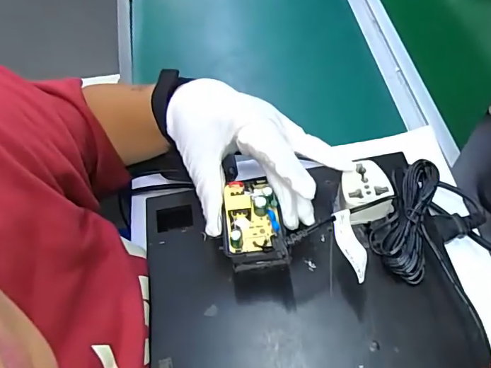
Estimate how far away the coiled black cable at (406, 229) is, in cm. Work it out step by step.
Edges: (424, 159), (404, 281)
True size ≈ 9.4 cm
Size in pixels = sqrt((424 - 404)^2 + (281 - 159)^2) = 124 px
Focal length ≈ 420 px
Depth = focal length * true size / size in pixels = 420 * 9.4 / 124 = 31.8 cm
